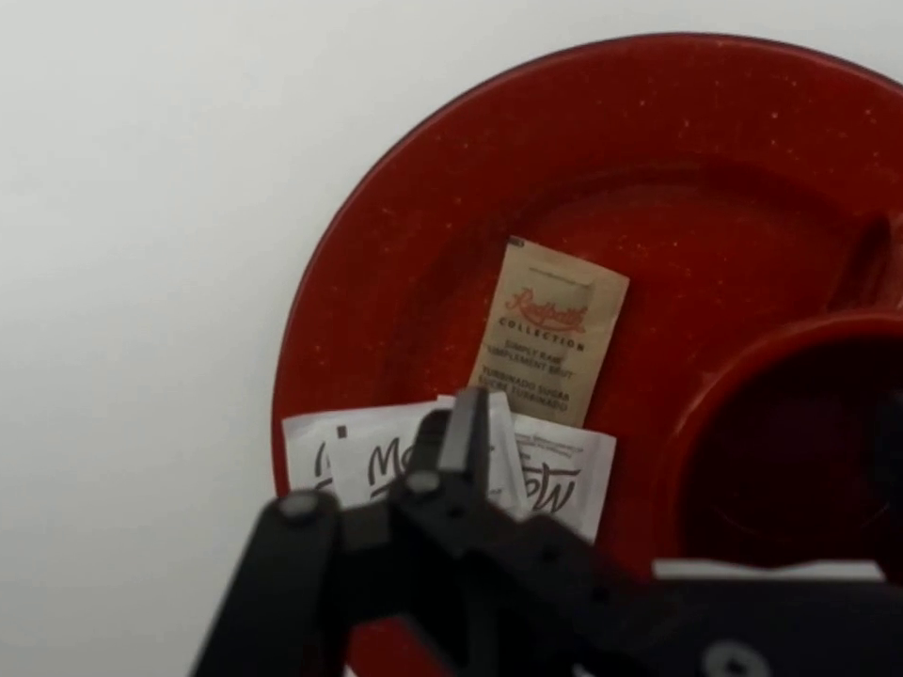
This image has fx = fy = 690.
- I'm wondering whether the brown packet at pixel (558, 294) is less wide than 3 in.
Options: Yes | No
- Yes
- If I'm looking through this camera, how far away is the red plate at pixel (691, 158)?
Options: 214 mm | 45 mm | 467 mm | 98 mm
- 214 mm
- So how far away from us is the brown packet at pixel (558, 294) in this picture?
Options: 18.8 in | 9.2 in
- 9.2 in
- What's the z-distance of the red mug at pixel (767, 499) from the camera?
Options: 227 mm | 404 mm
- 227 mm
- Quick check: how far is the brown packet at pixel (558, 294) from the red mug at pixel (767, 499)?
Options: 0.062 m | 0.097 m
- 0.097 m
